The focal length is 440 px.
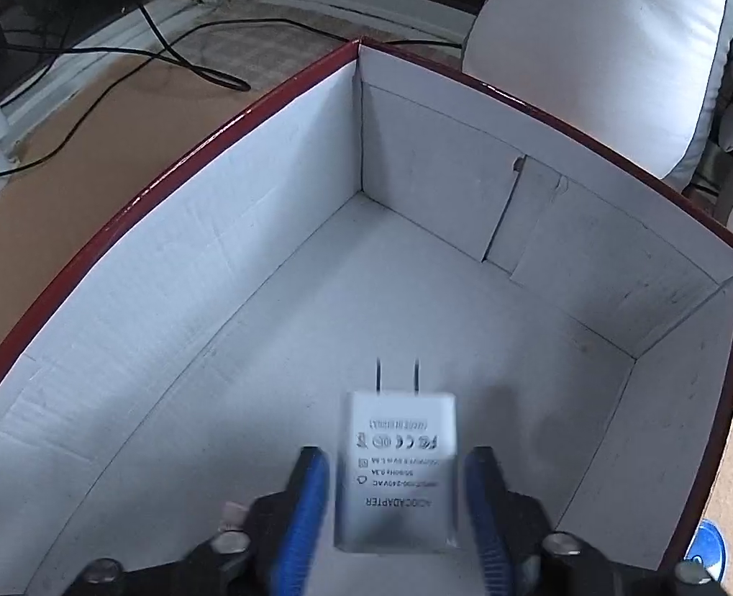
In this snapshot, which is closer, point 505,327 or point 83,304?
point 83,304

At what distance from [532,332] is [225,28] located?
423mm

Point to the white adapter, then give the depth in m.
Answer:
[396,471], 0.104 m

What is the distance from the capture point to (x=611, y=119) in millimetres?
206

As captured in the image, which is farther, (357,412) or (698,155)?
(698,155)

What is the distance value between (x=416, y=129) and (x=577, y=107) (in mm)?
100

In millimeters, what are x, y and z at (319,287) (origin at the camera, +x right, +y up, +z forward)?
(-24, 5, 227)

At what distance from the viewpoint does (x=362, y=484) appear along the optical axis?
103 millimetres

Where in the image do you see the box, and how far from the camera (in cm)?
[141,306], 15.4 cm

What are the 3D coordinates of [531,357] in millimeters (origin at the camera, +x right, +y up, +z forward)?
(82, -29, 208)

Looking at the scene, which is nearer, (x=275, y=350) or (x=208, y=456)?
(x=208, y=456)

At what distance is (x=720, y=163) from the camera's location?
0.273m

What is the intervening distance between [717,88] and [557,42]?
105mm

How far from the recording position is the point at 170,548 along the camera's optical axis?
161 mm

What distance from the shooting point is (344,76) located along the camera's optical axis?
0.591 ft

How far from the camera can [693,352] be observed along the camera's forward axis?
138mm

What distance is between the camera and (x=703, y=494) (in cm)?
8.1

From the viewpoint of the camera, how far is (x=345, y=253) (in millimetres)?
237

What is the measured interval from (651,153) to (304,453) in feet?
0.811
